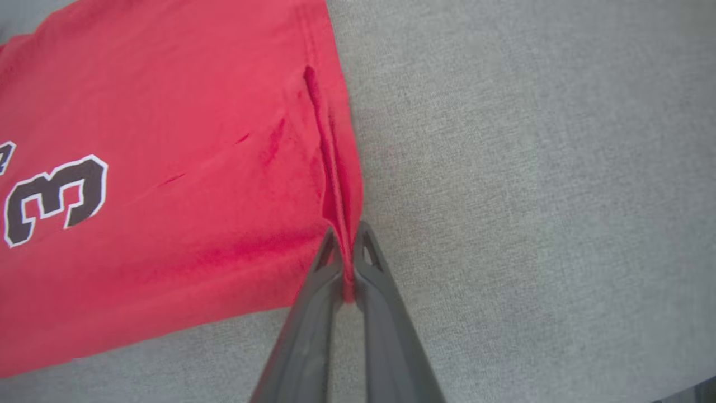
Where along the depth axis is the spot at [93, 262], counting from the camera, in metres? That's 0.147 meters.
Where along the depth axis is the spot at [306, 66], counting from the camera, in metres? That's 0.156 meters.
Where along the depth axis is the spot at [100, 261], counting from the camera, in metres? That's 0.147 meters.
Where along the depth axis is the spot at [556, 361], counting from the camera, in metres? That's 0.127 meters.
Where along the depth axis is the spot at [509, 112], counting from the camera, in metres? That's 0.141 meters.
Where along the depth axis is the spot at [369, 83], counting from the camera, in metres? That's 0.150 meters.
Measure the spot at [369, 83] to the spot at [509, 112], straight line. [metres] Roughly 0.075 meters in a straight line.
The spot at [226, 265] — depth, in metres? Close to 0.147 meters.
